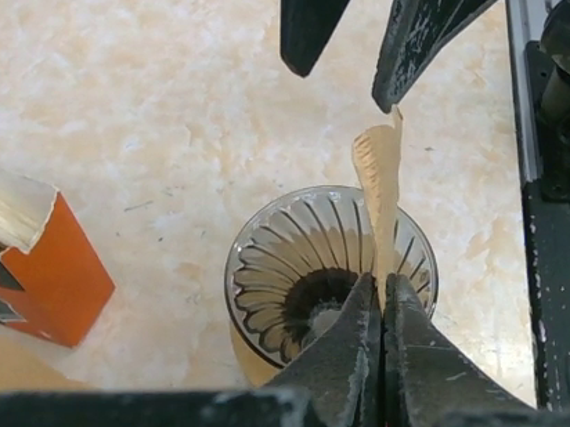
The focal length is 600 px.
Checking the surface at (259,350) against the surface at (321,3), the one with less depth is the surface at (321,3).
Taking the surface at (565,261) as the reference, the surface at (316,140) is farther away by 8.2 cm.
The surface at (321,3) lies at a distance from the surface at (368,93) of about 40.6 cm.
Between the surface at (396,39) and the surface at (368,93), the more distant from the lens is the surface at (368,93).
